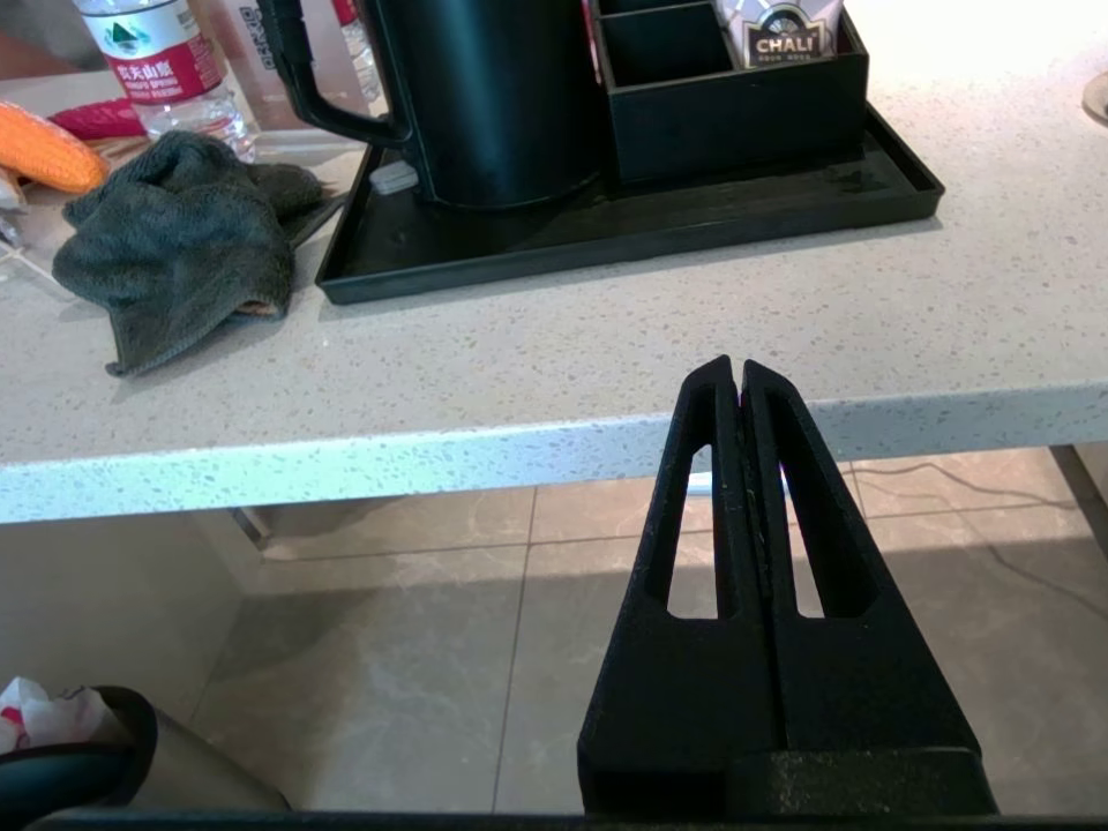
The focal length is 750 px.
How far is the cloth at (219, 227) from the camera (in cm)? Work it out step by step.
Actual span ≈ 14.9 cm
Endpoints: (91, 300), (312, 175)
Span in pixels = sqrt((312 - 91)^2 + (300 - 175)^2) = 254 px
Depth = focal length * actual span / span in pixels = 750 * 14.9 / 254 = 44.0 cm
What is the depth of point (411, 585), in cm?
133.4
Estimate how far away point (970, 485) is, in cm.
133.9
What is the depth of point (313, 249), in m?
0.470
